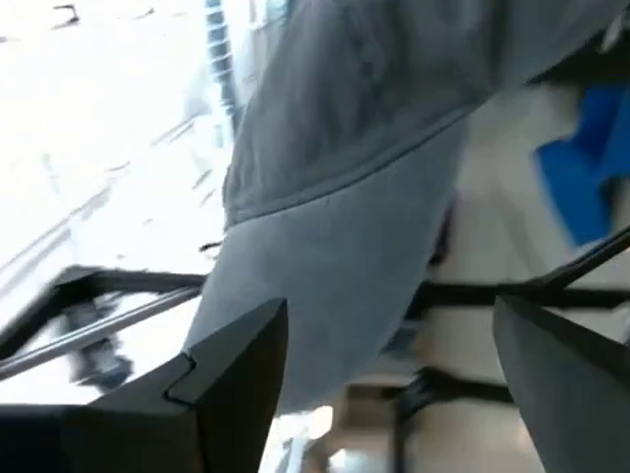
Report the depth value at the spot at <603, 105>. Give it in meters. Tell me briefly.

Looks like 2.39 m.

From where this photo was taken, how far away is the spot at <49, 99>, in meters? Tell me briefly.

Roughly 2.58 m from the viewpoint.

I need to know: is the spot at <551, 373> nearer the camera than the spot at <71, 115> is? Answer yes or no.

Yes

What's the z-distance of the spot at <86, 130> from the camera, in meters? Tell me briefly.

Looks like 2.89 m.

